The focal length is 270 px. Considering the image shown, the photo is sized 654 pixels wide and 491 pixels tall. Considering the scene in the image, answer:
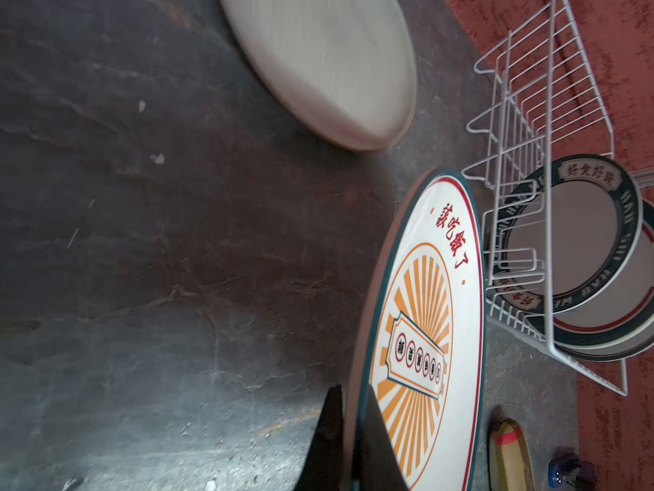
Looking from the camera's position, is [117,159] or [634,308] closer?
[117,159]

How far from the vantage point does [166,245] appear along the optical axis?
16.8 cm

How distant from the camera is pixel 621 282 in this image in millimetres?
303

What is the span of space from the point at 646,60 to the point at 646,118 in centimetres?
15.7

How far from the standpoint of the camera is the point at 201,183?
0.181 meters

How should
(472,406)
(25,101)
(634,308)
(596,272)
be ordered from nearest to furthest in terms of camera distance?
1. (25,101)
2. (472,406)
3. (596,272)
4. (634,308)

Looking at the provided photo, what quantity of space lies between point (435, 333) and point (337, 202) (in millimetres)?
125

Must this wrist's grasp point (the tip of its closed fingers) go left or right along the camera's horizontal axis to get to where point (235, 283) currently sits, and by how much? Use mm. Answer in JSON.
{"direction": "left", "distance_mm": 67}

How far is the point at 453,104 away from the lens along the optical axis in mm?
376

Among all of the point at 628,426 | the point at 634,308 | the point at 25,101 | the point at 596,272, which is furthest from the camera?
the point at 628,426

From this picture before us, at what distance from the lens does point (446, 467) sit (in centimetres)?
17.9

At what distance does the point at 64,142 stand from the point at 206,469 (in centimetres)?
18.2

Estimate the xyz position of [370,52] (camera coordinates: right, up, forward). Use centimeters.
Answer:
(4.4, 18.0, 27.2)

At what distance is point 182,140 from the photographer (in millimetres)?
178

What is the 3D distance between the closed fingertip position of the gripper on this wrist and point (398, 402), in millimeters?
52

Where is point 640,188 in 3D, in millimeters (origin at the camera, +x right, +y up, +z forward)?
(796, 137, 634)

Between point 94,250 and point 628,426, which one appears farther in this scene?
point 628,426

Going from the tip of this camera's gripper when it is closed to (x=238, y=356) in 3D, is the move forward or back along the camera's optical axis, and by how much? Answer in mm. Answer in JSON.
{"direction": "forward", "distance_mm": 87}

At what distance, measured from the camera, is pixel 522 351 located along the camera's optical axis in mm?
434

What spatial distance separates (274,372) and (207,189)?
123 mm

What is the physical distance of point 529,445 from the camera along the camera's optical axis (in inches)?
16.47

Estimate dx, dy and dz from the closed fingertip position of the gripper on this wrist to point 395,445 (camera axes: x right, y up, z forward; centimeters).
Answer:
(2.5, -4.0, 3.5)

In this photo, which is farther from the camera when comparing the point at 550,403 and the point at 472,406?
the point at 550,403

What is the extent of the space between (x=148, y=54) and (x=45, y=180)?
0.088m

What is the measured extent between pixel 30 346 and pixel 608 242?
1.396ft

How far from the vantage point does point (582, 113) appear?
20.70 inches

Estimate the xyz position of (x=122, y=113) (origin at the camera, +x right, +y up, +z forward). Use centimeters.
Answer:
(-11.3, 6.9, 16.3)
